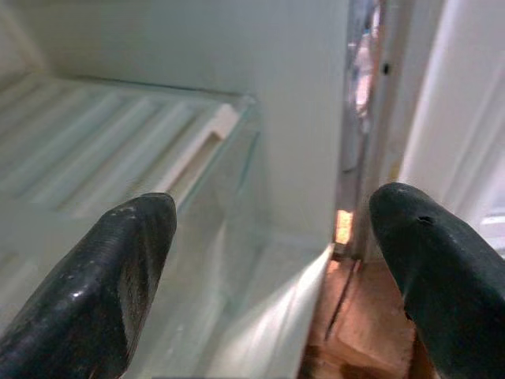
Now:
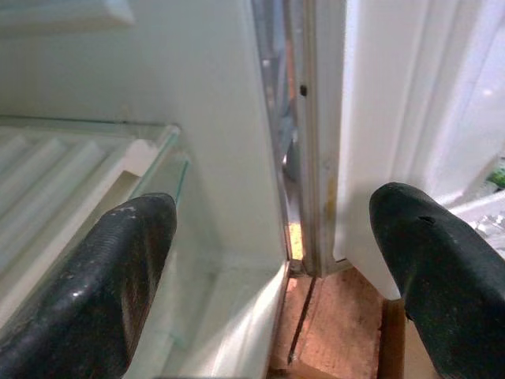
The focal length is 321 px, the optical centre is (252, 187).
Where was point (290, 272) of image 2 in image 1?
[334, 254]
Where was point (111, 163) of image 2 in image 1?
[202, 122]
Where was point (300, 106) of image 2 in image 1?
[379, 85]
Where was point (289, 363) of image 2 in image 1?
[325, 340]
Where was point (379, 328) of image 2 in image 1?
hidden
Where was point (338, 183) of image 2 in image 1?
[402, 166]
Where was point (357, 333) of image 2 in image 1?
[397, 320]
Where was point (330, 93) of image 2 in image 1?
[413, 73]
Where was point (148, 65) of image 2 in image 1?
[238, 34]
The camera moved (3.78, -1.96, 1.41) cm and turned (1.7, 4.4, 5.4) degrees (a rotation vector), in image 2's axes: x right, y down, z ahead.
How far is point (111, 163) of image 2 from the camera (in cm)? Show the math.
In image 1: (202, 122)
Lens distortion: small
Without the rotation = (202, 122) rotated by (-1.7, -4.4, -5.4) degrees = (171, 137)
Parallax in x = 171 - 111 = 60 px
Pixels from centre = 171 - 252 = -81 px
Depth = (focal length × move right - pixels from centre × move ahead) / parallax = (321 × 3.78 - (-81) × 1.41) / 60 = (1213.38 - (-114.21)) / 60 = 1327.59 / 60 = 22.1 cm
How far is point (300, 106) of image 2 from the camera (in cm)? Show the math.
In image 1: (379, 85)
Lens distortion: small
Without the rotation = (379, 85) rotated by (-1.7, -4.4, -5.4) degrees = (341, 88)
Parallax in x = 341 - 300 = 41 px
Pixels from centre = 341 - 252 = 89 px
Depth = (focal length × move right - pixels from centre × move ahead) / parallax = (321 × 3.78 - 89 × 1.41) / 41 = (1213.38 - 125.49) / 41 = 1087.89 / 41 = 26.5 cm
